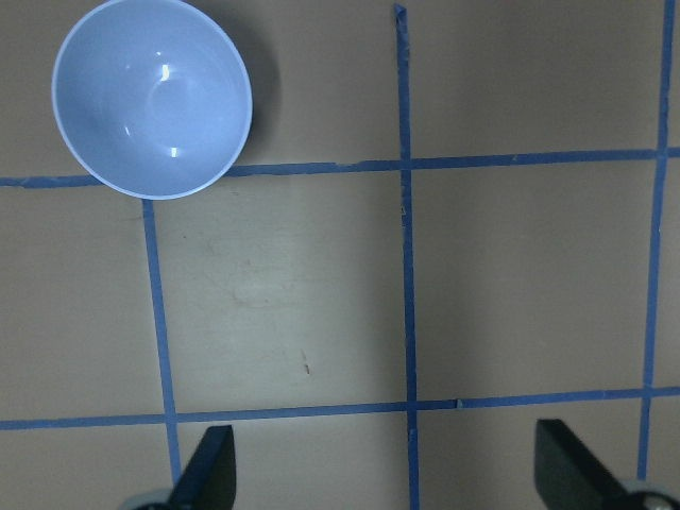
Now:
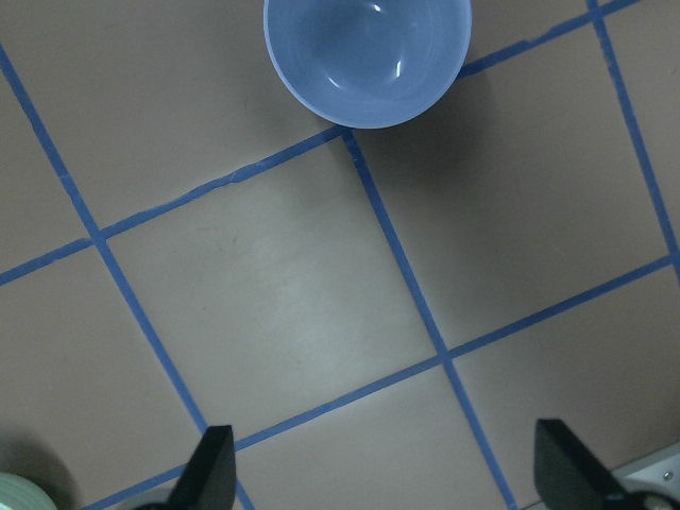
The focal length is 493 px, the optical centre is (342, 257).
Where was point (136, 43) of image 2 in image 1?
out of view
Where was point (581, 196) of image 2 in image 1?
[343, 318]
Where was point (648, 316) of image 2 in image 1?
[372, 446]
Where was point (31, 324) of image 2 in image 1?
out of view
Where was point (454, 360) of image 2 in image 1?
[181, 421]
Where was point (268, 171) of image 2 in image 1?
[59, 189]
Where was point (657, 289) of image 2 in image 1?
[387, 426]
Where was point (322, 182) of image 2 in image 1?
[107, 217]
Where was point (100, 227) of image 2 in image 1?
out of view
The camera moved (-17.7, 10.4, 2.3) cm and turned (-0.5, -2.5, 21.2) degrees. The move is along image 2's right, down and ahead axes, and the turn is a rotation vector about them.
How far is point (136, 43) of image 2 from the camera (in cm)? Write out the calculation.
Match in image 1: out of view, so can't triangulate
Estimated depth ≈ 41.2 cm
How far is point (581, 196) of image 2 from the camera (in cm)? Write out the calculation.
Match in image 1: (343, 318)
Lens distortion: small
Corrected for the turn = (343, 318) rotated by (0.5, 2.5, -21.2) degrees = (385, 305)
Parallax in x = 385 − 581 = -196 px
Pixels from centre = 385 − 342 = 43 px
Depth = (focal length × move right − pixels from centre × move ahead) ÷ parallax = (493 × (-17.7) − 43 × 2.3) ÷ (-196) = (-8726.1 − 98.9) ÷ (-196) = -8825 ÷ (-196) = 45.0 cm
